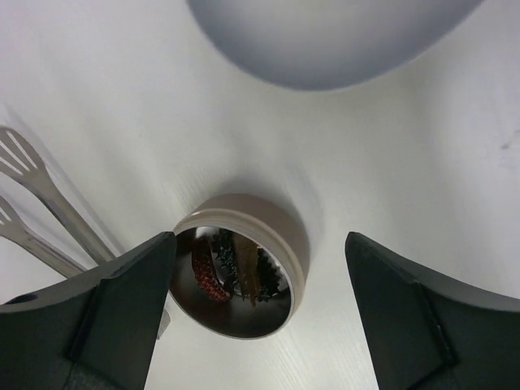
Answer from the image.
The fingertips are 10.6 centimeters off the table.
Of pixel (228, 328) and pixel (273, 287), pixel (273, 287) is lower.
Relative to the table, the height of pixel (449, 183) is 0.0 centimeters.
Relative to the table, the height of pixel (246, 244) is 2.9 centimeters.
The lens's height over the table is 22.7 centimeters.
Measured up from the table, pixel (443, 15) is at 2.7 centimeters.
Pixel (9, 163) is 2.5 centimeters above the table.
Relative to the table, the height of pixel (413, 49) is 3.1 centimeters.
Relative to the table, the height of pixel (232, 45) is 2.8 centimeters.
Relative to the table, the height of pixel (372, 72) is 3.1 centimeters.
